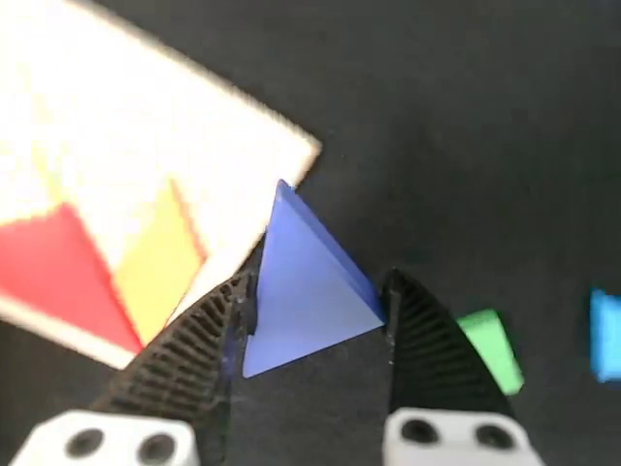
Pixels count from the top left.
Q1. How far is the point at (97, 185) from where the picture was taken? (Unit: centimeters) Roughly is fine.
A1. I'd estimate 15 cm.

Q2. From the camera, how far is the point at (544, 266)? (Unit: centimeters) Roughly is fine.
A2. Estimated at 16 cm.

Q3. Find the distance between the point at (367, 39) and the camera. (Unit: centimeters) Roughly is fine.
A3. Somewhere near 13 cm.

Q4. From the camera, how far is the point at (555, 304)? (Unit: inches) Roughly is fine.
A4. Maybe 7 in.

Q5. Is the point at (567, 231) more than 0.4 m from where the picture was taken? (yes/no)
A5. No.

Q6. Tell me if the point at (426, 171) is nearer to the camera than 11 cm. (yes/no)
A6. No.

